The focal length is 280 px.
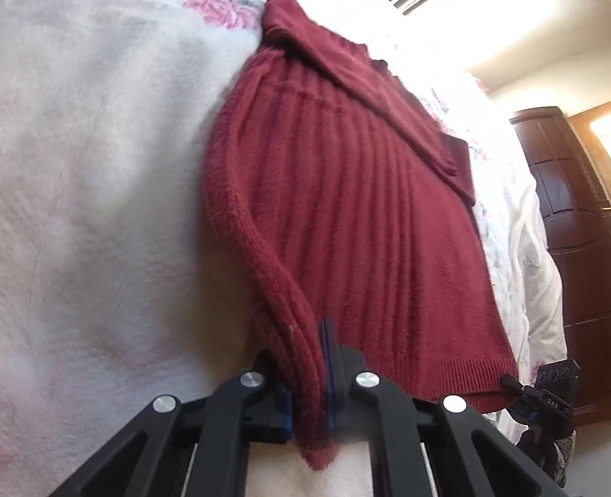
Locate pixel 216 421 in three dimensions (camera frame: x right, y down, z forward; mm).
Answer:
(-22, 43, 58)

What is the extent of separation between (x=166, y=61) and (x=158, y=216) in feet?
0.409

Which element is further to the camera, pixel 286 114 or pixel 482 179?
pixel 482 179

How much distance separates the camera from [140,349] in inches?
4.33

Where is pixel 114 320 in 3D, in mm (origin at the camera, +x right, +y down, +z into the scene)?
(-88, 32, 105)

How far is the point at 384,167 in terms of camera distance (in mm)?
283

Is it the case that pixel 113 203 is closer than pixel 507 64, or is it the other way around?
pixel 113 203

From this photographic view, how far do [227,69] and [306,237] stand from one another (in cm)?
15.3

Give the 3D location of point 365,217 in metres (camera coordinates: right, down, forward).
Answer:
(0.051, -0.026, 0.236)

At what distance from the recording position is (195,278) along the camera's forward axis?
14.0cm

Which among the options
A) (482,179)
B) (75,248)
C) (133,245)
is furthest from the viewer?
(482,179)

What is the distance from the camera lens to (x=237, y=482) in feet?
0.141

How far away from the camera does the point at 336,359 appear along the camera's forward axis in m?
0.088

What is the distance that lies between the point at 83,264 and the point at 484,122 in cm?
138.9

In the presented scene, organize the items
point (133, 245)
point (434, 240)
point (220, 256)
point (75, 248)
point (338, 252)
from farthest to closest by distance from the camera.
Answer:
1. point (434, 240)
2. point (338, 252)
3. point (220, 256)
4. point (133, 245)
5. point (75, 248)

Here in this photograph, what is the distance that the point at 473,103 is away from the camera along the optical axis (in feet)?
3.378

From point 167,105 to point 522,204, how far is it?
1.130 m

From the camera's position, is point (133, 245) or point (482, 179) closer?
point (133, 245)

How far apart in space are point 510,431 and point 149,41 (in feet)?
2.831

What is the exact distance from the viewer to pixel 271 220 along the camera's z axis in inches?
7.16

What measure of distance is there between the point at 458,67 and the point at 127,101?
2.242 metres

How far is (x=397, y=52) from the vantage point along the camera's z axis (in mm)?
644

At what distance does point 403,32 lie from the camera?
2.644 feet
